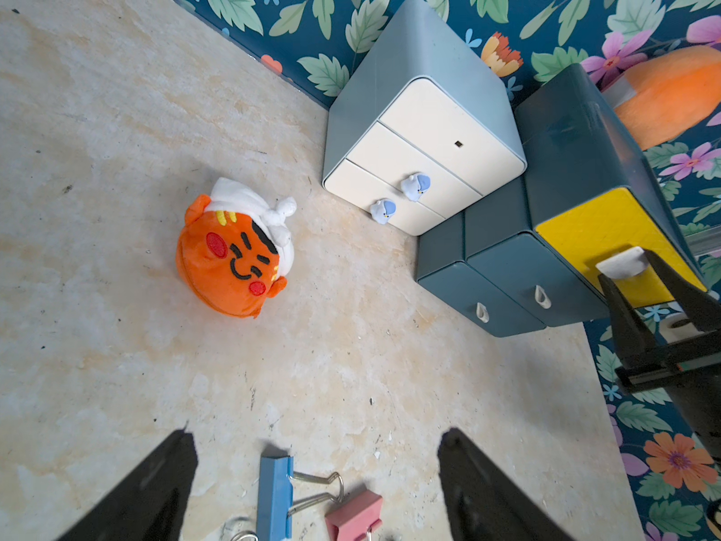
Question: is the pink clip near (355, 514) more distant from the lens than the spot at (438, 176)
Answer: no

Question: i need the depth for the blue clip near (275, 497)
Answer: 22.1 centimetres

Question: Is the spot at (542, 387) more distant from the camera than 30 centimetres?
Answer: yes

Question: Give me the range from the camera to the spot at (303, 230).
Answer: 34.4 centimetres

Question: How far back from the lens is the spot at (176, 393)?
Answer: 21.2 centimetres

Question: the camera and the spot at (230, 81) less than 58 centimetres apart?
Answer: yes

